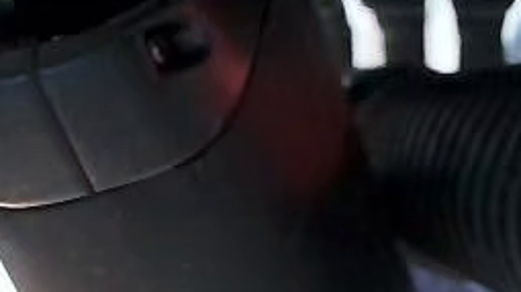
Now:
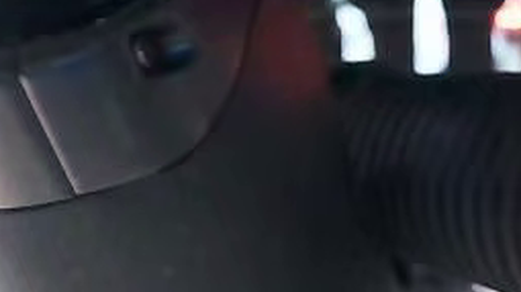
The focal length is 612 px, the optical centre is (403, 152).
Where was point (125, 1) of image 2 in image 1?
on the gripper
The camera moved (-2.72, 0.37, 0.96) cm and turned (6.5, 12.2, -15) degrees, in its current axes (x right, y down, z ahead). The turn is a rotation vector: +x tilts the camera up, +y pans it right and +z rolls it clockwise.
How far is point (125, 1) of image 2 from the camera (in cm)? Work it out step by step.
In image 1: it moves with the camera, so can't triangulate
Depth by eye: about 5.2 cm
